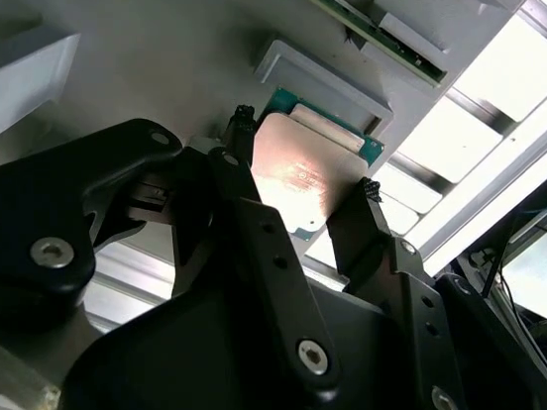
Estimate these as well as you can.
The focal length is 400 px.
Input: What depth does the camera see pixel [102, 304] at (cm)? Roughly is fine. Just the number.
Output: 26
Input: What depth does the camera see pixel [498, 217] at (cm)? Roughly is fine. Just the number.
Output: 21
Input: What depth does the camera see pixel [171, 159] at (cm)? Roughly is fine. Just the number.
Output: 10
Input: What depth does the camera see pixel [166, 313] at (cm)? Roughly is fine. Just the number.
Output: 7
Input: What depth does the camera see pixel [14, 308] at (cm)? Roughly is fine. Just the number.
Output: 6
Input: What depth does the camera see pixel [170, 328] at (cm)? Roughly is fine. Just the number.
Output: 7
